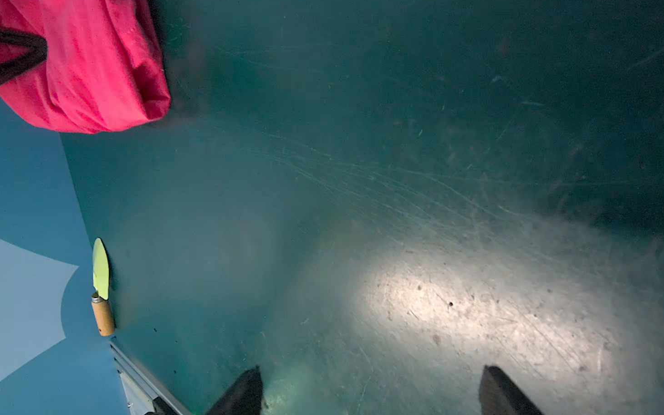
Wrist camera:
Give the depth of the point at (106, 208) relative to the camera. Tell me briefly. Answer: About 47.7 cm from the camera.
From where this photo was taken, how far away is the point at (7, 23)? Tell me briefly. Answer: That's 32.9 cm.
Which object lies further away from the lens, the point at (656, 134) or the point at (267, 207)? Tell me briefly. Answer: The point at (267, 207) is further away.
